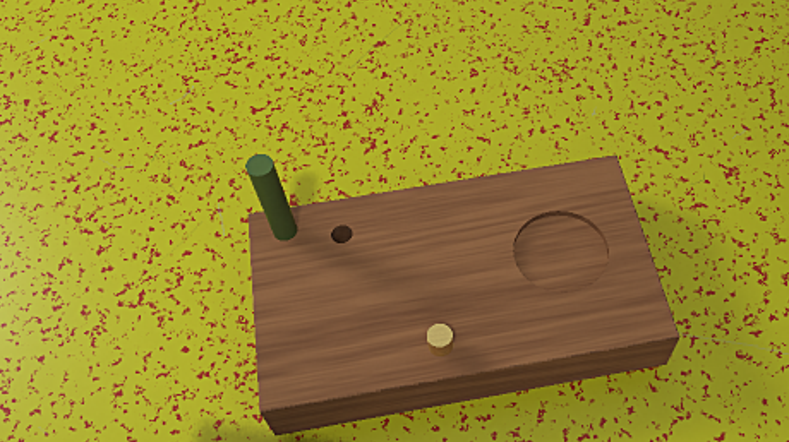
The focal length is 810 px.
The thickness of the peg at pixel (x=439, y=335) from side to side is 1.0 cm.
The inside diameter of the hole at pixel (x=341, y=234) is 0.9 cm.
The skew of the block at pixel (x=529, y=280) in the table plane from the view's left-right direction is 8 degrees.
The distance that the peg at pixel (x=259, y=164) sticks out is 4.7 cm.
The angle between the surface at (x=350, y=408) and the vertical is 0 degrees.
